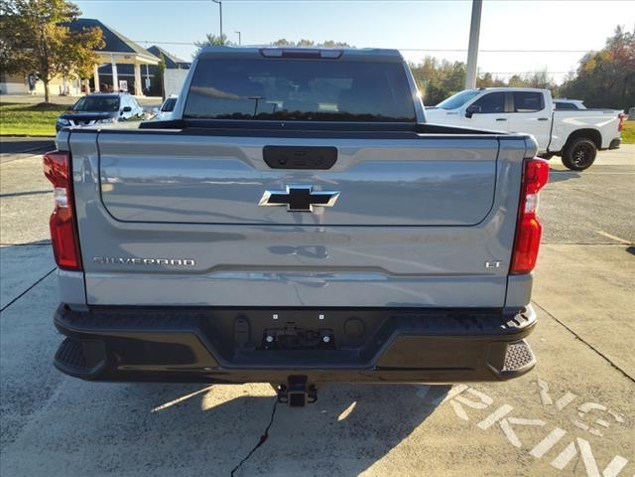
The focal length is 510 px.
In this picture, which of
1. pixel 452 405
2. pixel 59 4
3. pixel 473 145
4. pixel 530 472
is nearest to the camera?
pixel 473 145

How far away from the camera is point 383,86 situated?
153 inches

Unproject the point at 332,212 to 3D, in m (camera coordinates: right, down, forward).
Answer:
(0.07, -0.11, 2.22)

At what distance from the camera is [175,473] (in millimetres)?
2672

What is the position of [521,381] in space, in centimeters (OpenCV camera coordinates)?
(145, 101, 364)

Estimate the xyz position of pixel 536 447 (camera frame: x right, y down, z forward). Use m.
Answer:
(1.25, 1.19, 2.91)

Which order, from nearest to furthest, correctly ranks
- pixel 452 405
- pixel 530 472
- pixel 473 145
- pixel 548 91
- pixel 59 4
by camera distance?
pixel 473 145 → pixel 530 472 → pixel 452 405 → pixel 548 91 → pixel 59 4

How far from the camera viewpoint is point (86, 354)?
2338mm

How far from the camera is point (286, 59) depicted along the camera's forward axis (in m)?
3.74

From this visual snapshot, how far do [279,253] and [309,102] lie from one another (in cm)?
197

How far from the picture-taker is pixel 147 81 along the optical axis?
205ft

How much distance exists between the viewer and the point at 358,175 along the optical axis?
2203mm

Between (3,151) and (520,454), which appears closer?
(520,454)

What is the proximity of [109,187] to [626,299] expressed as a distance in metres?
5.05

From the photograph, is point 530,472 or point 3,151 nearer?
point 530,472

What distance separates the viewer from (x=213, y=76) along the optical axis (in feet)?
12.5

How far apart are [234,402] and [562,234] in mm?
6260

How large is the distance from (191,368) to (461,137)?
1.58m

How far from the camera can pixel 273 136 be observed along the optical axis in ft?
7.34

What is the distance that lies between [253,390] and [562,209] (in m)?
8.06

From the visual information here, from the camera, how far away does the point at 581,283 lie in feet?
18.3

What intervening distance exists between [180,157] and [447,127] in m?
2.15

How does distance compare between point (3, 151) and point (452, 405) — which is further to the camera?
point (3, 151)
